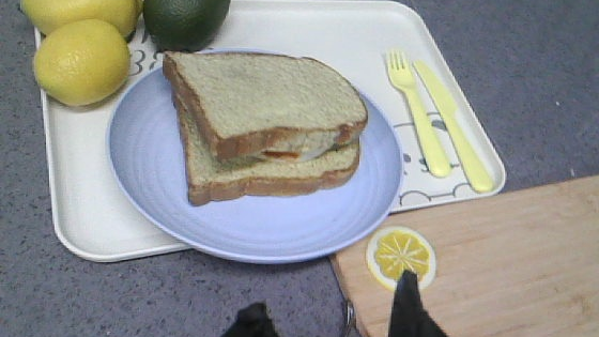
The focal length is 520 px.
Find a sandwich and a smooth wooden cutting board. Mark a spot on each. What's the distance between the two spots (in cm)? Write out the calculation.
Sandwich: pixel (272, 124), depth ≈ 36.6 cm
Smooth wooden cutting board: pixel (557, 289), depth ≈ 43.1 cm
Difference in the image plane ≈ 25.6 cm
Depth difference = 43.1 - 36.6 = 6.5 cm
Distance = √(difference in the image plane² + depth difference²) = √(25.6² + 6.5²) = 26.4 cm
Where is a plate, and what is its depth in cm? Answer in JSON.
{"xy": [252, 230], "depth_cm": 38.8}
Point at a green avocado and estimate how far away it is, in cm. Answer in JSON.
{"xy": [184, 19], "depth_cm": 44.4}
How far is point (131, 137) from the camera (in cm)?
39.6
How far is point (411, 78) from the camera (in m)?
0.540
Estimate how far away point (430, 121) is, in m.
0.510
